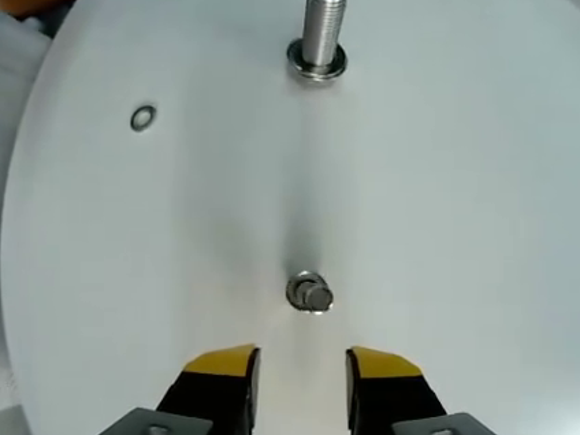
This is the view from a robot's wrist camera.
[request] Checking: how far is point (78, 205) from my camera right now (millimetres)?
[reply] roughly 149mm
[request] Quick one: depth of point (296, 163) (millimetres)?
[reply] roughly 158mm
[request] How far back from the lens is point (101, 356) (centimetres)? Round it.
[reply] roughly 13cm
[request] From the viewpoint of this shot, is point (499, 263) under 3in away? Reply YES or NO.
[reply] NO
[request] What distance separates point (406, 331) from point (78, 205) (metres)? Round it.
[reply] roughly 0.21m
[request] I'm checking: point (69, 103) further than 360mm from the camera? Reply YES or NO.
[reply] NO
